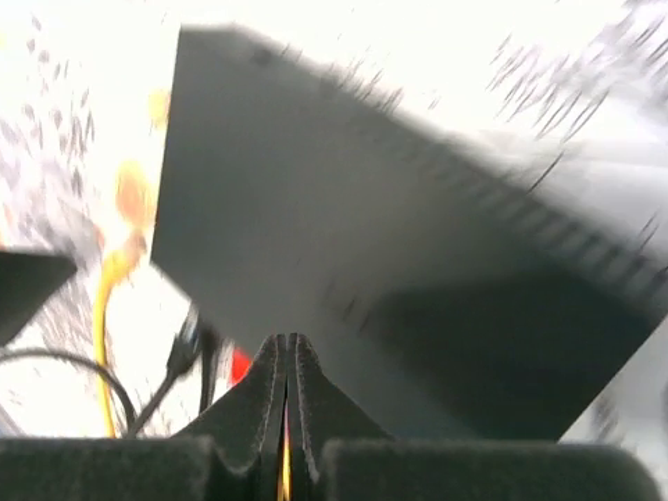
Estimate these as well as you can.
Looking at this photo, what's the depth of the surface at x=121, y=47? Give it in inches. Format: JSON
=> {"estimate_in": 9}
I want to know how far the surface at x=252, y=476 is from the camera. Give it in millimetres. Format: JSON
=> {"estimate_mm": 42}
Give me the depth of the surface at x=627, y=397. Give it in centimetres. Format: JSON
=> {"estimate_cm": 14}
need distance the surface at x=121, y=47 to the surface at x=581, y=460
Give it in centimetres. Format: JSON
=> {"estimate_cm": 25}
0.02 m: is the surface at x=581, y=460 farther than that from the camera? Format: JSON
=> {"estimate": true}
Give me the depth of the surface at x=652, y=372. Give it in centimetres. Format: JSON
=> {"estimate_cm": 13}
